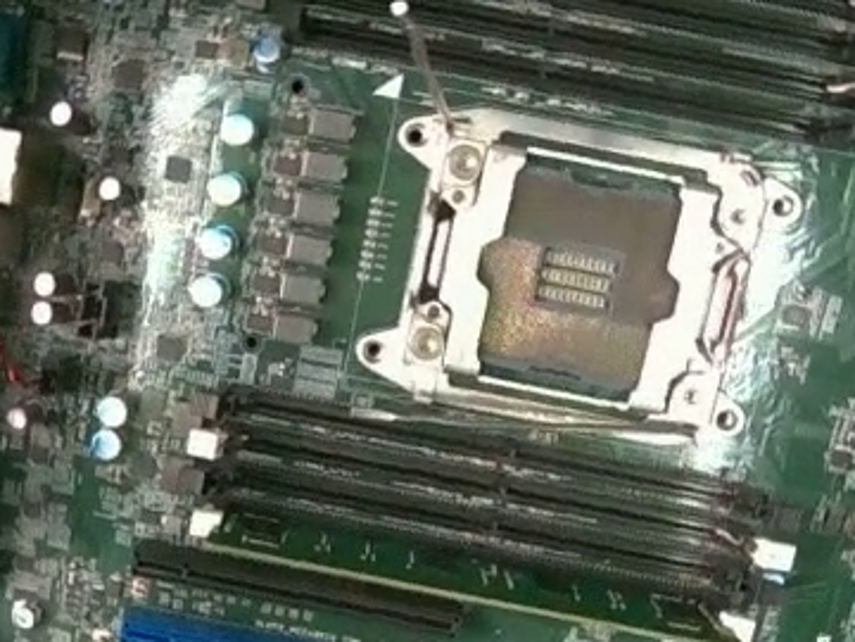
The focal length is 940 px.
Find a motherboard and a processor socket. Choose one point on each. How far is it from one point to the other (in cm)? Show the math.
Motherboard: at (545, 286), depth ~ 24.6 cm
Processor socket: at (583, 255), depth ~ 24.4 cm
Gap across the image ~ 1.2 cm
Depth gap = 24.6 - 24.4 = 0.2 cm
Total distance = sqrt(gap across the image**2 + depth gap**2) = sqrt(1.2**2 + 0.2**2) = 1.2 cm
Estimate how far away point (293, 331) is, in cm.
24.5
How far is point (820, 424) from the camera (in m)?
0.249
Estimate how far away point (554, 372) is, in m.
0.248
